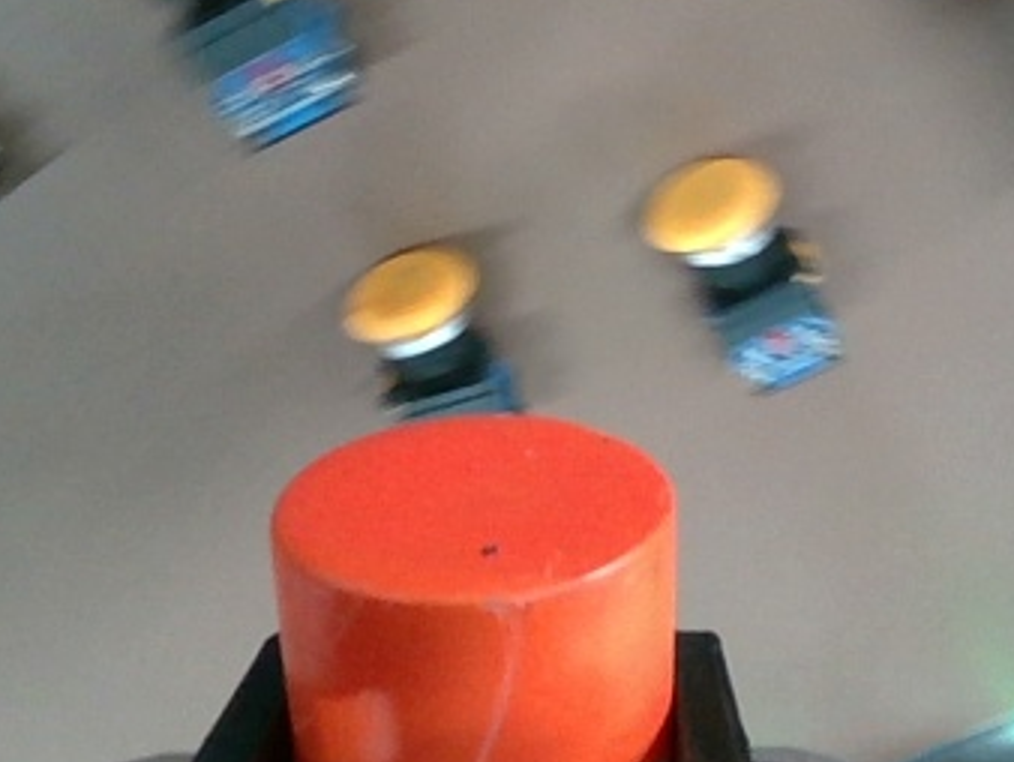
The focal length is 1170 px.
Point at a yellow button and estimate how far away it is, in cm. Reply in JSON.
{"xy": [721, 199], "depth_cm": 35.7}
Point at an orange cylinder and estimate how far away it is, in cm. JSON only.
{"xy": [475, 565], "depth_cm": 11.6}
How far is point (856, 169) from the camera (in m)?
0.39
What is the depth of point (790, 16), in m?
0.35
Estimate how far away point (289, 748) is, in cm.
13.7
